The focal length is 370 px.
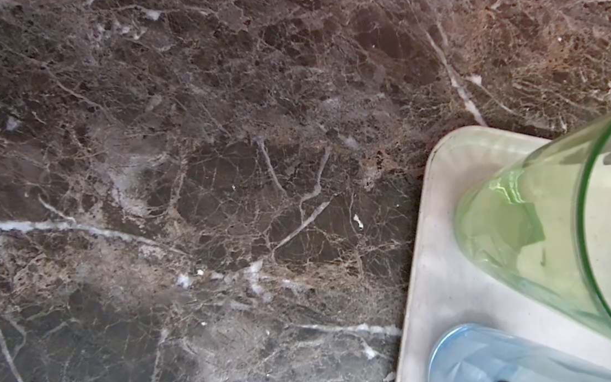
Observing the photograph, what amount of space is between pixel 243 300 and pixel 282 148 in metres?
0.095

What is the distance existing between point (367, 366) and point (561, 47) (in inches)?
9.94

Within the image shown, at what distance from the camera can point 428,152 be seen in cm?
24.6

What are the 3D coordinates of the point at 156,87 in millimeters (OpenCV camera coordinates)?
(-94, -63, 261)

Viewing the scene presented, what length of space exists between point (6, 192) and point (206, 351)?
0.152m

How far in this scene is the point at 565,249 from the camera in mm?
104

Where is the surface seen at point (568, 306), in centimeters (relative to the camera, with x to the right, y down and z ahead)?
(9.0, 3.7, 11.4)

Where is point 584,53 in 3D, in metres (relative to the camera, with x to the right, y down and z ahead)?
(0.206, -0.095, 0.245)

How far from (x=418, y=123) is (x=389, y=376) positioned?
159 mm

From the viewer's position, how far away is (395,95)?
25.1 cm

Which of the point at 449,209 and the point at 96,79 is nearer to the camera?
the point at 449,209

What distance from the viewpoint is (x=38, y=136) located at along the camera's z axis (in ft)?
0.861

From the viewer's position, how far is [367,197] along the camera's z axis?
0.809 feet

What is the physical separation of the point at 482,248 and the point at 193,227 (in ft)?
0.580

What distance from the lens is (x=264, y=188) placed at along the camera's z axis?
0.251 metres

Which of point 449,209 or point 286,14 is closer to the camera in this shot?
point 449,209

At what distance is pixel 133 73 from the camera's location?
0.263m

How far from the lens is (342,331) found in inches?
9.47

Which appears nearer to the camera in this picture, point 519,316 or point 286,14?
point 519,316

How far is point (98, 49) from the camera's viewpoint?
265mm

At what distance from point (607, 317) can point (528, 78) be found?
200mm
